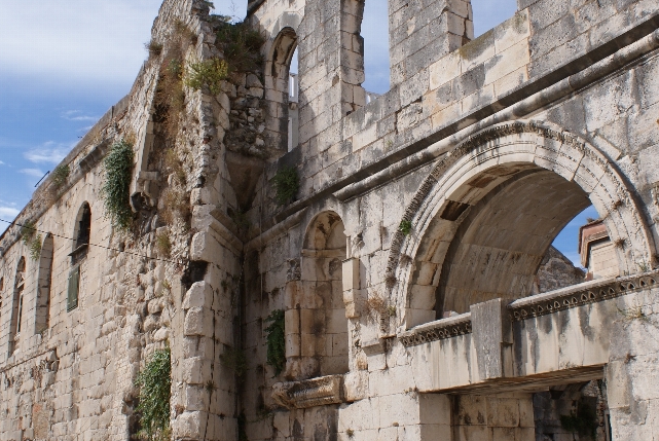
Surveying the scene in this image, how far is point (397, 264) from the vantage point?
27.1 feet

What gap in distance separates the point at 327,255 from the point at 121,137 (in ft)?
16.0

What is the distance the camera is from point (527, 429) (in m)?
8.60

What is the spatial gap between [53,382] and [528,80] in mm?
10385

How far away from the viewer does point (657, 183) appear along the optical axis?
5.91 metres

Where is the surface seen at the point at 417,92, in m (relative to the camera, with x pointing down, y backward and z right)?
(-1.29, -8.36, 0.88)

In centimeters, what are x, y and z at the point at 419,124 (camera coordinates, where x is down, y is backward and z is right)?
(-94, -824, 89)

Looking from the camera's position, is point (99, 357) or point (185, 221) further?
point (99, 357)

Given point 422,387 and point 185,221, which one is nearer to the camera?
point 422,387

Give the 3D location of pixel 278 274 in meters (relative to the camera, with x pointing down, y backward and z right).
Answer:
(0.65, -10.06, -0.62)

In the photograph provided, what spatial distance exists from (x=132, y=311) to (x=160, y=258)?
3.38 feet

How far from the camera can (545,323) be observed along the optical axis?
22.3 ft

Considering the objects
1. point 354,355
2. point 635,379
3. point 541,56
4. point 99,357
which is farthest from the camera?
point 99,357

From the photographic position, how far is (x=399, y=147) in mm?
8374

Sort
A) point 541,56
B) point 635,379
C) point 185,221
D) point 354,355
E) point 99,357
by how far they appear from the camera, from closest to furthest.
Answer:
point 635,379, point 541,56, point 354,355, point 185,221, point 99,357

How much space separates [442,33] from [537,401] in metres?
8.50

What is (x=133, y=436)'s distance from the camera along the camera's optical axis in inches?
417

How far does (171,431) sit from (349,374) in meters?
2.45

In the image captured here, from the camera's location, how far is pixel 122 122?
13419 millimetres

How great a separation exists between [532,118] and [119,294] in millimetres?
7133

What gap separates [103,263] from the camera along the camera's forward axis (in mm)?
12981

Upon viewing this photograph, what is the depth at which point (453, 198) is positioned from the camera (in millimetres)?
7812

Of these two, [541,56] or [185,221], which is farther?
[185,221]
